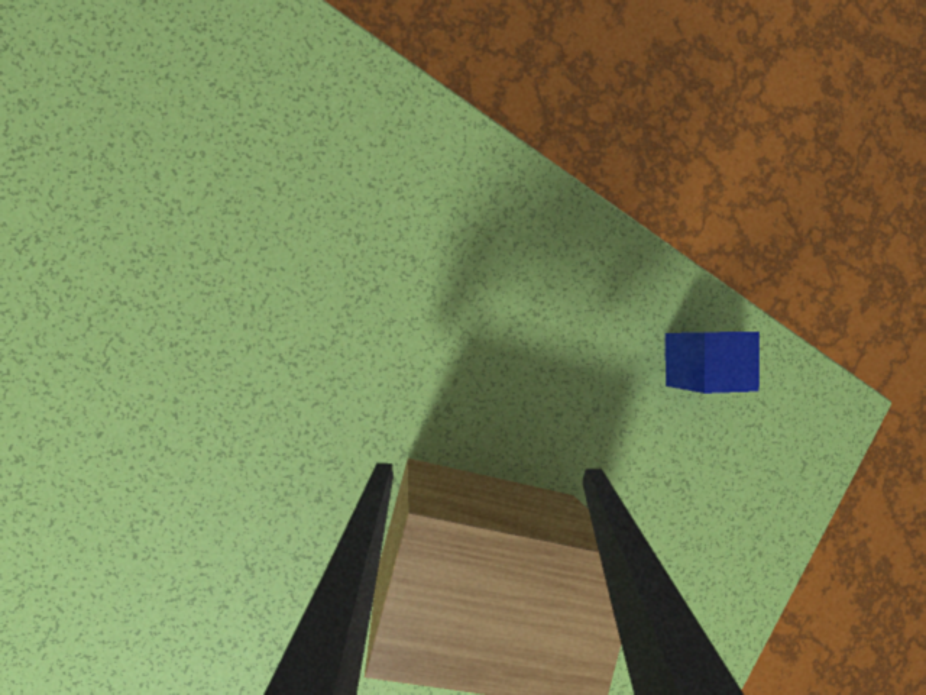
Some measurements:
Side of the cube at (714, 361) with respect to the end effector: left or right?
Right
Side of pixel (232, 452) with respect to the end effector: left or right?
Left
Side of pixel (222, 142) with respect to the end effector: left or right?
Left
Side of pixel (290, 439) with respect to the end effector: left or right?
Left
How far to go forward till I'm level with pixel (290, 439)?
34 millimetres
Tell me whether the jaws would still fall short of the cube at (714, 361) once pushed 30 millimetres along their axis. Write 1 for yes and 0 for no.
1
